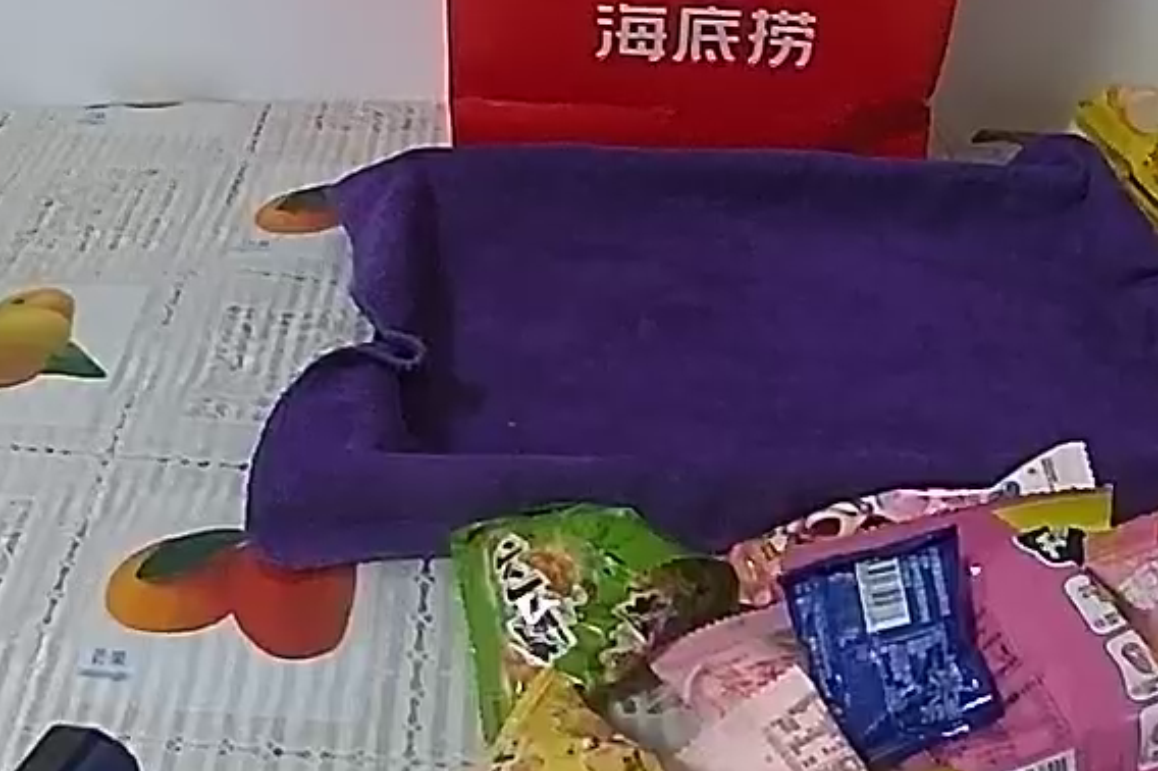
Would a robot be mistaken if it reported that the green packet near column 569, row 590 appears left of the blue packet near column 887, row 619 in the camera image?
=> no
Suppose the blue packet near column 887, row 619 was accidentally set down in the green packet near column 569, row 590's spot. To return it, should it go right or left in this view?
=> right
